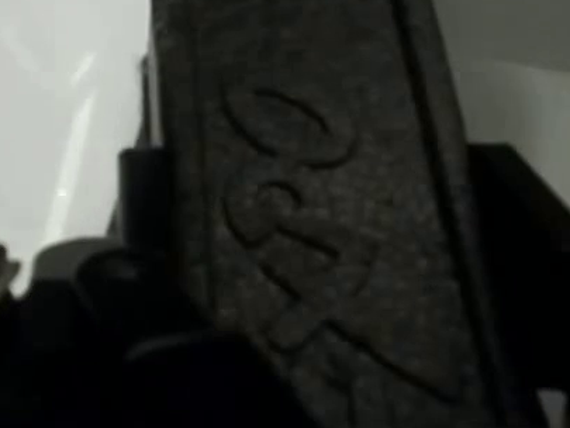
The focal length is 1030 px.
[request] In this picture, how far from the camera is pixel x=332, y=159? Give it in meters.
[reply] Somewhere near 0.162 m.
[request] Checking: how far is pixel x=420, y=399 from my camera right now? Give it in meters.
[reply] I'd say 0.147 m.
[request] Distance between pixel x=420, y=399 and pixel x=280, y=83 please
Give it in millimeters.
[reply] They're about 53 mm apart.
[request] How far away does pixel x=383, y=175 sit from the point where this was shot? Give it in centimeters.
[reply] Pixel x=383, y=175 sits about 16.2 cm away.
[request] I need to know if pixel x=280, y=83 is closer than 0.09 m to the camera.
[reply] No
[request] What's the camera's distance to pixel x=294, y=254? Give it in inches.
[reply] Estimated at 6.1 in.
